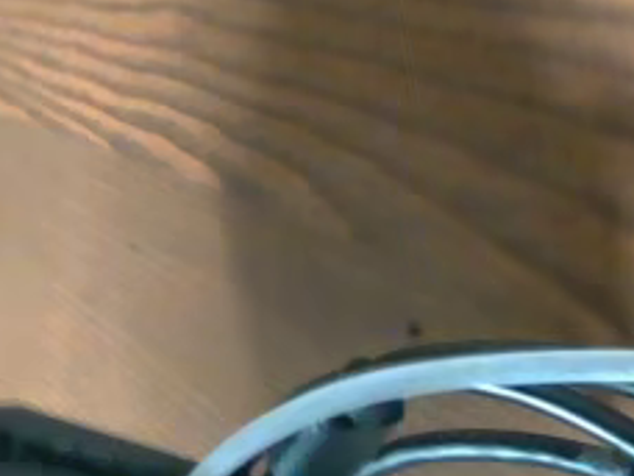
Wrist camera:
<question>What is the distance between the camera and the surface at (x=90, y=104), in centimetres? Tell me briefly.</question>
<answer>Looks like 36.1 cm.</answer>
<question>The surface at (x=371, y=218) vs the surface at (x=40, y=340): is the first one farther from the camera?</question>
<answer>Nope.</answer>
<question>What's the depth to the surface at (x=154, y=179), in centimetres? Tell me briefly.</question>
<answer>32.1 cm.</answer>
